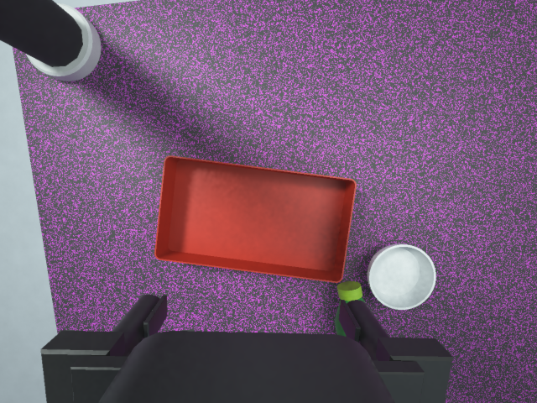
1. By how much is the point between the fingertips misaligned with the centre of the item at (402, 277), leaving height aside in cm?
18.7 cm
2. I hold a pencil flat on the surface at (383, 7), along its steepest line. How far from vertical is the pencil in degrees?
90 degrees
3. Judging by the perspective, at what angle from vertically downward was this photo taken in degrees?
4 degrees
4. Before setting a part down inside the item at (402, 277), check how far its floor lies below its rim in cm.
2.2 cm
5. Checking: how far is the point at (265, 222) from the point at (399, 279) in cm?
20.1 cm
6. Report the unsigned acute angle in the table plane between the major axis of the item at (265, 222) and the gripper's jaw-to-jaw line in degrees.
5 degrees
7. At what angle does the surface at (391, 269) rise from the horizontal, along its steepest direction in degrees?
0 degrees
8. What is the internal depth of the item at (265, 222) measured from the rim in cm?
4.0 cm
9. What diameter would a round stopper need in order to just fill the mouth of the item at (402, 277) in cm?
8.1 cm
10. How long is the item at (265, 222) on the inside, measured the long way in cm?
23.2 cm
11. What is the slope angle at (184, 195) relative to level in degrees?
0 degrees
